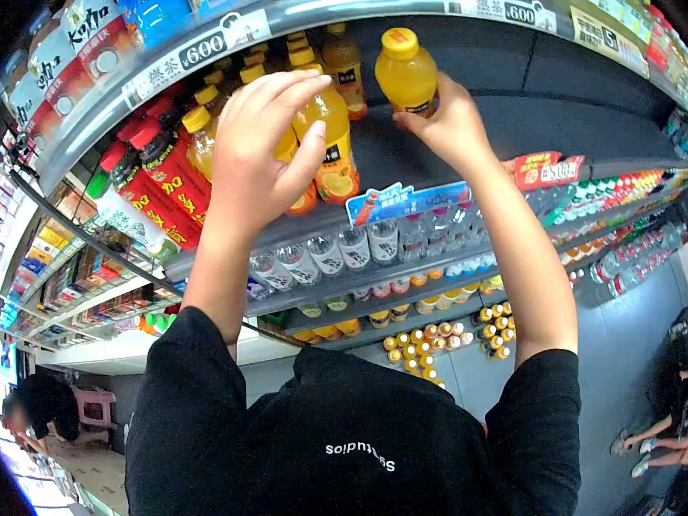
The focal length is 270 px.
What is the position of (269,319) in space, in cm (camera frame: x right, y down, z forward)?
(-26.5, 21.8, 89.7)

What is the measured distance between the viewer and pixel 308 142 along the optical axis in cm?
17.6

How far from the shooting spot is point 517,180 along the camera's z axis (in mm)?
371

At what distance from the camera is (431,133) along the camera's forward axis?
25.1 cm

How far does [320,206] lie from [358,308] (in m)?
0.657

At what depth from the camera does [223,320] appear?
0.267 meters

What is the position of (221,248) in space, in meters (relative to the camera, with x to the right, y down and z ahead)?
(-0.108, -0.009, 0.215)

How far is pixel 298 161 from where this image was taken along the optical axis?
0.177 meters

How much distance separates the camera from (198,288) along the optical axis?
0.799 feet

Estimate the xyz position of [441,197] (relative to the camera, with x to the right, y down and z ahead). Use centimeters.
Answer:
(14.9, -9.5, 38.2)

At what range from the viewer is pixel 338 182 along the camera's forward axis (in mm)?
342

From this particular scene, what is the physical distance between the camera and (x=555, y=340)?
0.673 feet

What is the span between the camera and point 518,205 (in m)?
0.229
